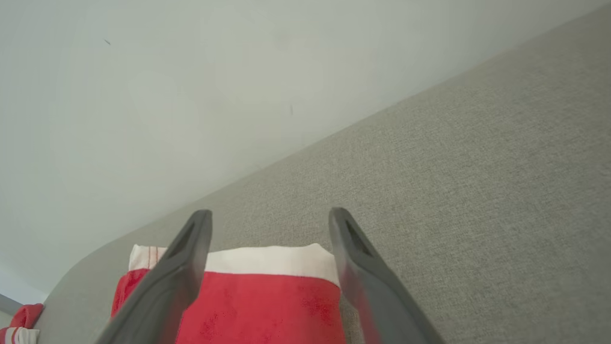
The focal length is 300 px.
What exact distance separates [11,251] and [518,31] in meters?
1.35

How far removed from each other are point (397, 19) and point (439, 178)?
311 millimetres

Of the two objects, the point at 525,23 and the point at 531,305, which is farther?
the point at 525,23

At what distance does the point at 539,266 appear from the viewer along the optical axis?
14.9 cm

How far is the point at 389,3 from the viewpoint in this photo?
438 mm

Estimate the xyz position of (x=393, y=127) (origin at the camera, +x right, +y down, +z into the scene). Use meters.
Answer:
(0.090, -0.045, 0.318)

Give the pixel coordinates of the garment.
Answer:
(262, 332)

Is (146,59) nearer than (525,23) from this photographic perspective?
No

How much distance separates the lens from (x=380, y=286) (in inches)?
2.91

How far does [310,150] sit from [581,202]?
0.27 metres

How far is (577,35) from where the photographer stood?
284mm

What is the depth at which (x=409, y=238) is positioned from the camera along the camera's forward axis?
0.20 m

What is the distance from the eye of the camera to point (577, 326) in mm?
124

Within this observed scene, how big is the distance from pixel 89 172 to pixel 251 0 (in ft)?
1.66

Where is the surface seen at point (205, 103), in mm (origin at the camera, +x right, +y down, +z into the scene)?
(-175, -120, 524)

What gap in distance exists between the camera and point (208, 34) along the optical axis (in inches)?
18.29

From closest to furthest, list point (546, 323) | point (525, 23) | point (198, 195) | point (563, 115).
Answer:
point (546, 323), point (563, 115), point (525, 23), point (198, 195)

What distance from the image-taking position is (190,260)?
0.269 ft
